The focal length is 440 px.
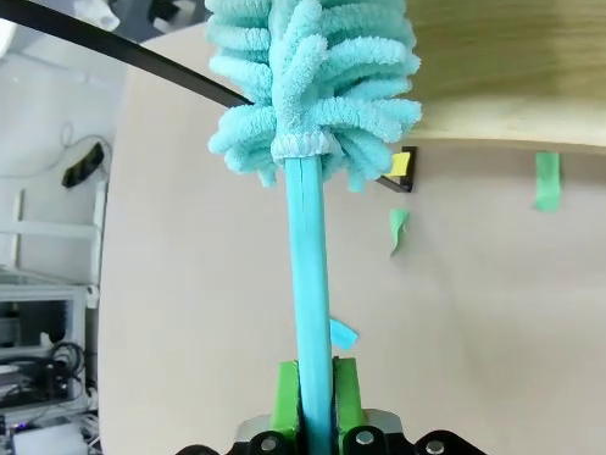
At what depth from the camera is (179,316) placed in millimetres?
478

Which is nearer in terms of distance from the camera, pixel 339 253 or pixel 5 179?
pixel 339 253

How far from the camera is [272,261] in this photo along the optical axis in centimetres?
42.2

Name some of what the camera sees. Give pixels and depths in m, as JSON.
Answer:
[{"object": "teal duster", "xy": [313, 68], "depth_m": 0.108}]

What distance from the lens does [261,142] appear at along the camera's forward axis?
126 millimetres

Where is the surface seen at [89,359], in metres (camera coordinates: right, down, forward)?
(-1.029, 0.623, 1.897)

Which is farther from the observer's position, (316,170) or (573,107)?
(573,107)

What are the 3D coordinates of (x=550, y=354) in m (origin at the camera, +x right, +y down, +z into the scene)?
(0.190, 0.093, 0.293)

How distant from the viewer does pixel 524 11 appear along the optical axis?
6.82 inches

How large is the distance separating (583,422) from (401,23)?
320 mm

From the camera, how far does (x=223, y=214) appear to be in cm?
45.6

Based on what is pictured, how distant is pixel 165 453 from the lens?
1.580 feet

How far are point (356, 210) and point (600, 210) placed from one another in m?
0.205

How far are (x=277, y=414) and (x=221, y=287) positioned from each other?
0.344 metres

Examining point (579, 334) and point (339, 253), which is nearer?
point (579, 334)

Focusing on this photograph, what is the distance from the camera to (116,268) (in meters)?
0.541

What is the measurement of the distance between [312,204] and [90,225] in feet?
7.062

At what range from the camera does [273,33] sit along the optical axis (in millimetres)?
113
